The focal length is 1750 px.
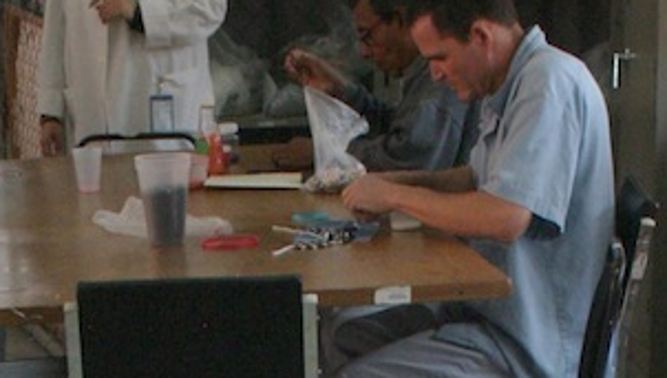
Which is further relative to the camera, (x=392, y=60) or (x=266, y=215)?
(x=392, y=60)

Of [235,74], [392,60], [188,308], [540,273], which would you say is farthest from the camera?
[235,74]

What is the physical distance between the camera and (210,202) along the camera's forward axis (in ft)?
13.1

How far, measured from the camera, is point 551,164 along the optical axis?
3.36m

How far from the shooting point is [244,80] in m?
5.85

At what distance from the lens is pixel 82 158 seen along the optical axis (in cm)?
411

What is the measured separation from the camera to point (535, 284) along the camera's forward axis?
11.5ft

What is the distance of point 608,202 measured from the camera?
3.51m

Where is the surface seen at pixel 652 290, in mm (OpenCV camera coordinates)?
(971, 311, 5393)

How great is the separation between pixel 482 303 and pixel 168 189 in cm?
67

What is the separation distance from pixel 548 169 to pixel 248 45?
2903mm

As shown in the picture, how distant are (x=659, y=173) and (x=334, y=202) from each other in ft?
5.46

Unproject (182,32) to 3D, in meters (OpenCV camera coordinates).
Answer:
(-0.44, -0.45, 5.03)

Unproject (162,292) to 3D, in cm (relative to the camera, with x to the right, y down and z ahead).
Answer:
(-29, 17, 291)

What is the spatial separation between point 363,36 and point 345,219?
1012 mm

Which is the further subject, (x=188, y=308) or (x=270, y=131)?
(x=270, y=131)

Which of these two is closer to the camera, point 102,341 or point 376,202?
point 102,341

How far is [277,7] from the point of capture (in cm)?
613

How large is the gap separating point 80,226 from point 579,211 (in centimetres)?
105

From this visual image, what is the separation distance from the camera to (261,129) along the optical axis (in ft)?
19.3

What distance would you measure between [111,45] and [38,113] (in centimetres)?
52

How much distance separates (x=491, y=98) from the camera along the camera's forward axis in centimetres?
361

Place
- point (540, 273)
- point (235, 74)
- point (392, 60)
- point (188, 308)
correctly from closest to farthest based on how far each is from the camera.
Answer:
point (188, 308) < point (540, 273) < point (392, 60) < point (235, 74)
